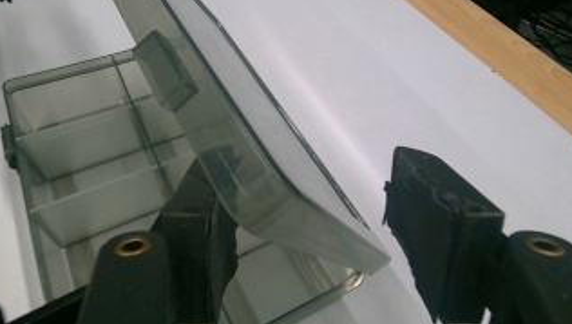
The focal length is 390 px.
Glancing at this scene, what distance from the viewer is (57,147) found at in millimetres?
222

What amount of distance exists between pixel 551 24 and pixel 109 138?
189.6cm

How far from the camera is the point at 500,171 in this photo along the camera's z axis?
277mm

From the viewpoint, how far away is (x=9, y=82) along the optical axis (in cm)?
22.8

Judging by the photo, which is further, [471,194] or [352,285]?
[352,285]

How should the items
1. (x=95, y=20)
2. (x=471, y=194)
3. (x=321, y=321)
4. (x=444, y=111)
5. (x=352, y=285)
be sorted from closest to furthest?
(x=471, y=194) → (x=352, y=285) → (x=321, y=321) → (x=444, y=111) → (x=95, y=20)

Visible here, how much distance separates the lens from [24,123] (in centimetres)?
23.7

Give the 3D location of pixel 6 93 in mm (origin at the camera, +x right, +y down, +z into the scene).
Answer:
(-161, -40, 222)

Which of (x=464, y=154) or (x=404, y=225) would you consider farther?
(x=464, y=154)

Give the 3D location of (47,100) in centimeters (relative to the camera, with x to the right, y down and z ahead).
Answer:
(-15.2, -3.9, 24.7)

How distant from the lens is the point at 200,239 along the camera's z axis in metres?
0.07

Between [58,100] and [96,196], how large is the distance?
0.308 ft

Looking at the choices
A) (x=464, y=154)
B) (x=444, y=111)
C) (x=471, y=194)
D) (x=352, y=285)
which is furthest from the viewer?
(x=444, y=111)

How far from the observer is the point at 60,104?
0.25 metres

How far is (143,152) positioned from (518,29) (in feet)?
5.81

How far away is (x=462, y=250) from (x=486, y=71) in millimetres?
316

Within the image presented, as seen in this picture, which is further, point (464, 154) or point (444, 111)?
point (444, 111)

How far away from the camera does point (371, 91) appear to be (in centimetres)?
31.4

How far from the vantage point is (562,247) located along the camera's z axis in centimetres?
6.5

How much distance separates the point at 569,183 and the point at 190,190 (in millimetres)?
293

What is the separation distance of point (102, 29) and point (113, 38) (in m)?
0.02

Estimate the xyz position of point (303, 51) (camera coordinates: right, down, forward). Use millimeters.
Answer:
(15, -95, 335)

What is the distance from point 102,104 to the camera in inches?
10.63
